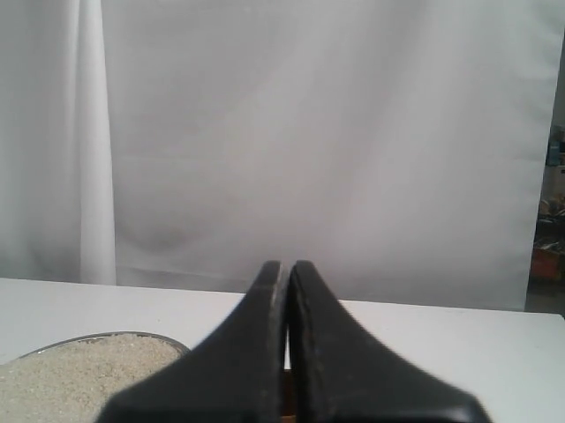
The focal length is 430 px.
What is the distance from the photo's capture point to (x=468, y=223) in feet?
2.473

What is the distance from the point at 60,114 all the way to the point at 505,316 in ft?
2.794

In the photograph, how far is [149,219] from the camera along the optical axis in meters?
0.908

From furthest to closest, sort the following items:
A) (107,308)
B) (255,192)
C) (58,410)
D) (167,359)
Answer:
(255,192), (107,308), (167,359), (58,410)

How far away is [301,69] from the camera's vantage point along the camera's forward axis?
76.6cm

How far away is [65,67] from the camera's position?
80.7 centimetres

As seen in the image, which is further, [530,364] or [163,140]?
[163,140]

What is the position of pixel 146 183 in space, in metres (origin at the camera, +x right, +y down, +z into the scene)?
(-0.275, -0.023, 0.889)

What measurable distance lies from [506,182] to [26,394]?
72.4cm

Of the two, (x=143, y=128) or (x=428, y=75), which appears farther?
(x=143, y=128)

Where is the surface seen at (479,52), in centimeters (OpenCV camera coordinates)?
(31.1, -22.5, 69.2)

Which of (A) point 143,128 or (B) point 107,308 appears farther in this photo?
(A) point 143,128

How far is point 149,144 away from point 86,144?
0.112 m

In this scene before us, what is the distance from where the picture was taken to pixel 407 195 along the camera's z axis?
0.768 meters

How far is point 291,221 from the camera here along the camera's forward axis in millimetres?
835

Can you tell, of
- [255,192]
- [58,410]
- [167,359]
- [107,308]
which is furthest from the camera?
[255,192]

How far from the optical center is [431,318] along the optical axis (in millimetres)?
671

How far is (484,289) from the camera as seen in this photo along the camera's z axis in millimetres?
772

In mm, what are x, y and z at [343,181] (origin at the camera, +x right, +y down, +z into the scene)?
(113, -25, 792)

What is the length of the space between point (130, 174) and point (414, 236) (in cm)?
57.0

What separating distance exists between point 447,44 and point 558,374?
0.493 m

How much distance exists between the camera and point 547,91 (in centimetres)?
68.3
